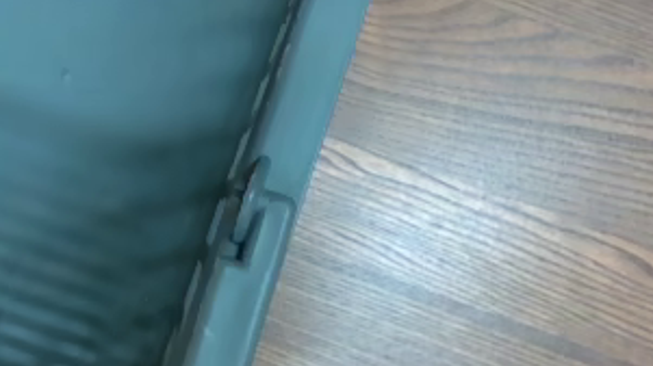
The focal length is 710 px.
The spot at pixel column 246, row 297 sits 16.6 cm from the camera.
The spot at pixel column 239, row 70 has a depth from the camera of 42.5 cm.
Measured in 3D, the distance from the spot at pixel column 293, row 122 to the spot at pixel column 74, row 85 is 28.6 cm.
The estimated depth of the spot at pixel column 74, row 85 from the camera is 41.6 cm.
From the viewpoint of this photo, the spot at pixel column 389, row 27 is 46.2 cm away.
